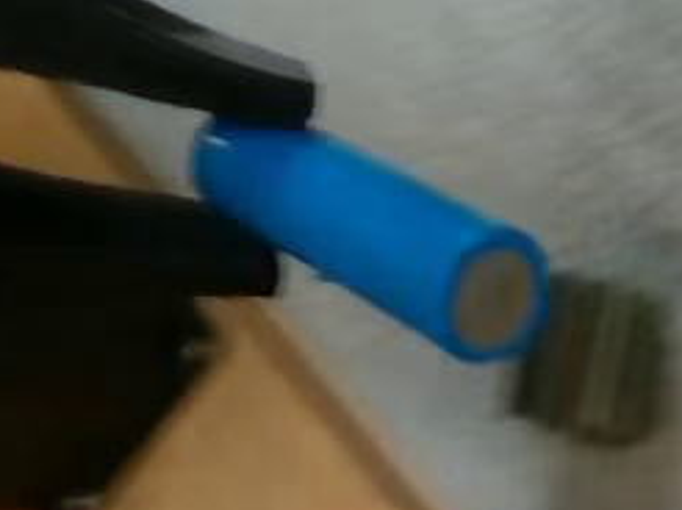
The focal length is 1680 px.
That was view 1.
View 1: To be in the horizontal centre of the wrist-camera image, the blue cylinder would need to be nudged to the left.
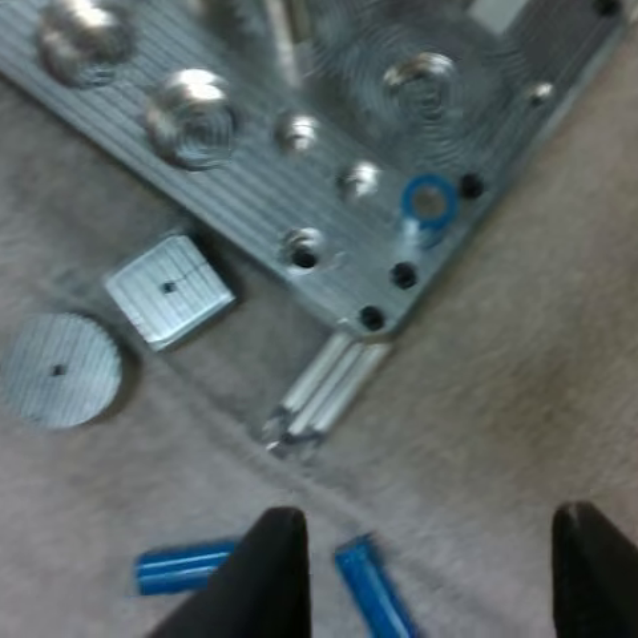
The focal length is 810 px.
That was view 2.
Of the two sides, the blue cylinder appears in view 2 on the left.
